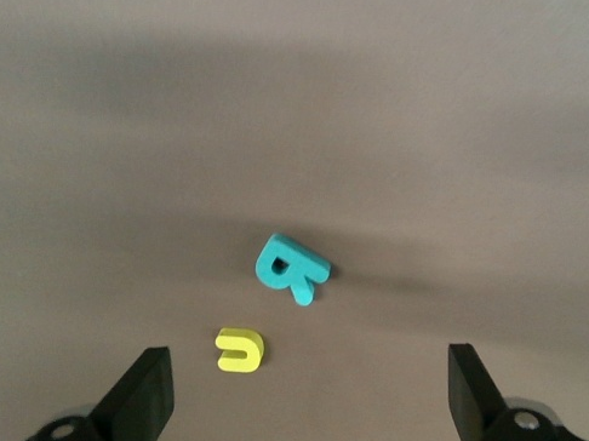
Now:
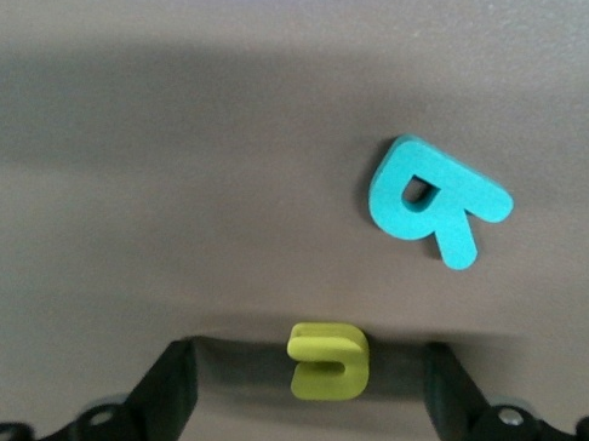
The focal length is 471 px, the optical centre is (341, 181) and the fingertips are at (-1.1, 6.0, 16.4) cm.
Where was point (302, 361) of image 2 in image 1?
[224, 349]
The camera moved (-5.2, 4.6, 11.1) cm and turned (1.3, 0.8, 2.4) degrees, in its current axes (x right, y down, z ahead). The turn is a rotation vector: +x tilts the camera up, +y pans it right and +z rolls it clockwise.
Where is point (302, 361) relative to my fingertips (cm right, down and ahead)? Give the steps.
In image 1: (224, 349)
Lens distortion: small
Corrected for the turn = (224, 349) rotated by (-1.3, -0.8, -2.4) degrees = (223, 367)
Parallax in x = 223 - 302 = -79 px
Pixels from centre = 223 - 341 = -118 px
Depth = (focal length × move right - pixels from centre × move ahead) / parallax = (471 × (-5.2) - (-118) × 11.1) / (-79) = (-2449.2 - (-1309.8)) / (-79) = -1139.4 / (-79) = 14.4 cm
Right of the camera = (x - centre x) × depth / focal length = (302 - 341) × 14.4 / 471 = -1.2 cm
Down from the camera = (y - centre y) × depth / focal length = (361 - 181) × 14.4 / 471 = 5.5 cm
Offset = (right, down, depth) - fingertips = (-1.2, 5.5, 14.4) - (-1.1, 6.0, 16.4) = (-0.1, -0.5, -2.0) cm
Between the fingers? yes
